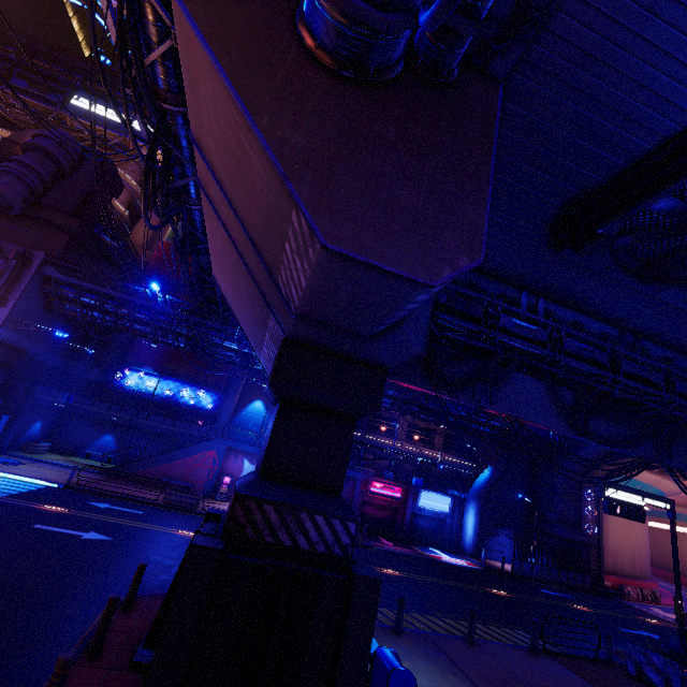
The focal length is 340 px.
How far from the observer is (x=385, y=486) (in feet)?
105

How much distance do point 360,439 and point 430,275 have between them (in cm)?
3499

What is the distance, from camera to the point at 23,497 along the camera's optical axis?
1686 centimetres

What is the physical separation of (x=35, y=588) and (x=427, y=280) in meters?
12.9

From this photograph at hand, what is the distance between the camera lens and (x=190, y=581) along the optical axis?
251 inches

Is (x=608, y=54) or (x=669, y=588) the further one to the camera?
(x=669, y=588)

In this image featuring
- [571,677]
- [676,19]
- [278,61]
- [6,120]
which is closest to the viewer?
[278,61]

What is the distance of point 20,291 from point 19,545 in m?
17.4

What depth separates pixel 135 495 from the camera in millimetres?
22391

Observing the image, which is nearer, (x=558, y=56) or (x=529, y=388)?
(x=558, y=56)

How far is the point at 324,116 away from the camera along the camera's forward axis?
5242 mm

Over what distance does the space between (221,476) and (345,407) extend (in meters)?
23.7

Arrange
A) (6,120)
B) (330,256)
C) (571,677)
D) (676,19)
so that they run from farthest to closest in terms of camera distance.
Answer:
(6,120) > (571,677) > (676,19) > (330,256)

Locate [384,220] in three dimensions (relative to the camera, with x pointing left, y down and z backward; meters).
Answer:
(-0.61, -1.80, -5.04)

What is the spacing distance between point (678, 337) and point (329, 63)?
17010 mm

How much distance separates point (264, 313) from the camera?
31.6 feet

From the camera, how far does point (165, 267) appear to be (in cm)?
4538

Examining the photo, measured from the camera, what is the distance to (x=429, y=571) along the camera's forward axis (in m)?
22.2

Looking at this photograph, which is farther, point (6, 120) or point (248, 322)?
point (6, 120)

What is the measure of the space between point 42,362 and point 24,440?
257 inches

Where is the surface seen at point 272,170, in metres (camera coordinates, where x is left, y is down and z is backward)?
(1.06, -2.57, -5.09)

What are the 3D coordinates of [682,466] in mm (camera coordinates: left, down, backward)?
(-16345, 5932, -16578)

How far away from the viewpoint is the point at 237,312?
13352 millimetres
